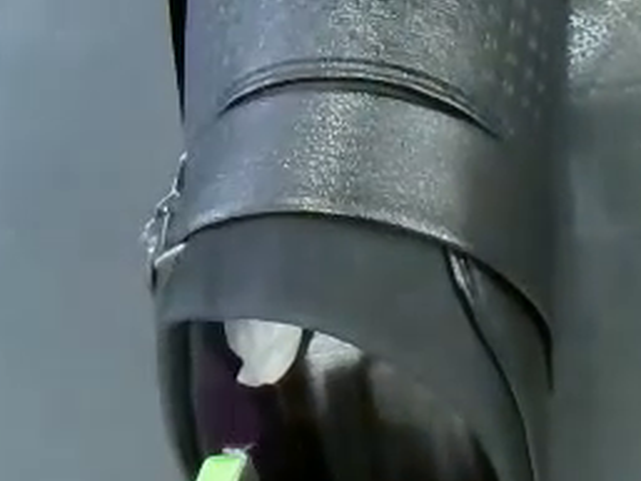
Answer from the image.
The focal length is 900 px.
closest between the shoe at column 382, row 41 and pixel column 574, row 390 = The shoe at column 382, row 41
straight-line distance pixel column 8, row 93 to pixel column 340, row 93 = 16 cm
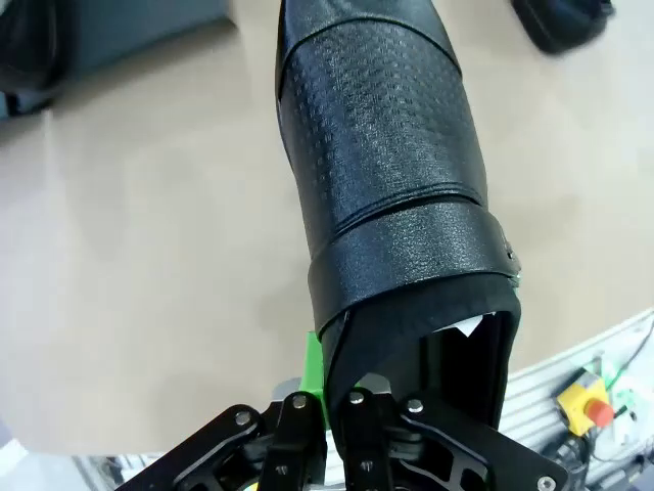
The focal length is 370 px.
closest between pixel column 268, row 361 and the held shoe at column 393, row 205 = The held shoe at column 393, row 205
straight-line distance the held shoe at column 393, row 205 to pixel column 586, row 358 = 59 cm
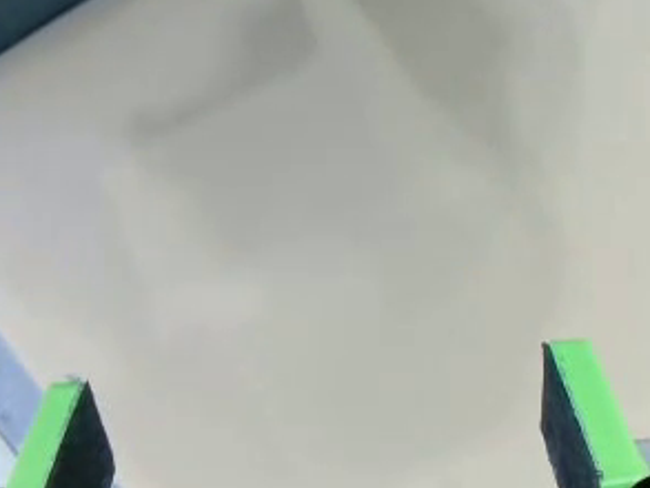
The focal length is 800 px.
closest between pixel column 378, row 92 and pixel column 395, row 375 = Pixel column 378, row 92
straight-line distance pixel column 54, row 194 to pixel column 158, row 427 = 14 cm
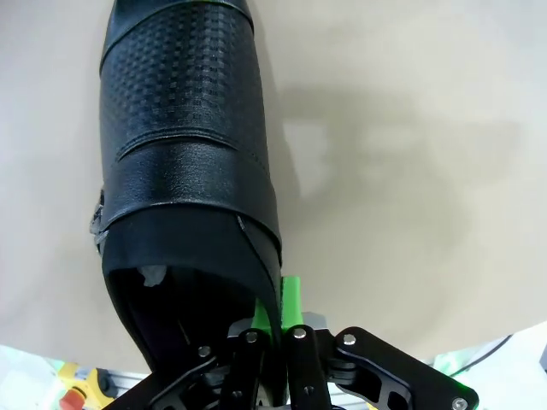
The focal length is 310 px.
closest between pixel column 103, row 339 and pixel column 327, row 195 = Pixel column 327, row 195
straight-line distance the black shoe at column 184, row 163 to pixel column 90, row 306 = 19 cm
